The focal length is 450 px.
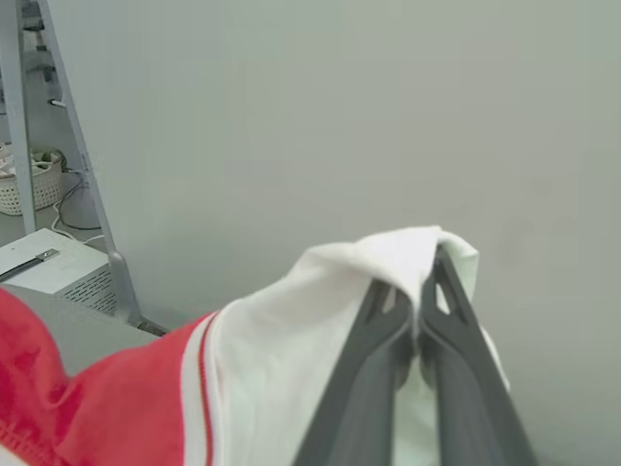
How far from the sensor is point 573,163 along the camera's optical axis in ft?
1.31

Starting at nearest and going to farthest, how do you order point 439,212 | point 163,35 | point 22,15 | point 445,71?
1. point 445,71
2. point 439,212
3. point 163,35
4. point 22,15

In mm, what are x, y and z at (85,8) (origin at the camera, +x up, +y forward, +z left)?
(328, 706, 324)

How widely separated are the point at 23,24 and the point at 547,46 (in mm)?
1214

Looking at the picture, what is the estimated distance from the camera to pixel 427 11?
0.41m

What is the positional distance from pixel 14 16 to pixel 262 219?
2.919ft

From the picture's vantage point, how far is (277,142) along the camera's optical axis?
613 mm

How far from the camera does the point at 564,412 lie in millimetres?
543

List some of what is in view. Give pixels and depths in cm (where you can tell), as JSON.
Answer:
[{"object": "pale wall panel", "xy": [548, 68], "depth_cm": 37.3}, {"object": "white basket", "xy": [8, 182]}]

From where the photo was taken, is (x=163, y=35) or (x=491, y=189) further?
(x=163, y=35)

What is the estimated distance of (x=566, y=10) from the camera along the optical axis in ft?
1.12

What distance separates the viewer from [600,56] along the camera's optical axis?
0.34m

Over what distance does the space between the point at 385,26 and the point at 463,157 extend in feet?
0.52

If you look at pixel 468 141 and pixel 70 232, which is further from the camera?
pixel 70 232

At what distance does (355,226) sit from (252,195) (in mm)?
177

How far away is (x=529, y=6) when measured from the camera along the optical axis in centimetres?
35.8

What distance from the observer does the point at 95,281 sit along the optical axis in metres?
1.16

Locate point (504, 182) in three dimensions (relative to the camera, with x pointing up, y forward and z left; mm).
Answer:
(53, 450, -204)
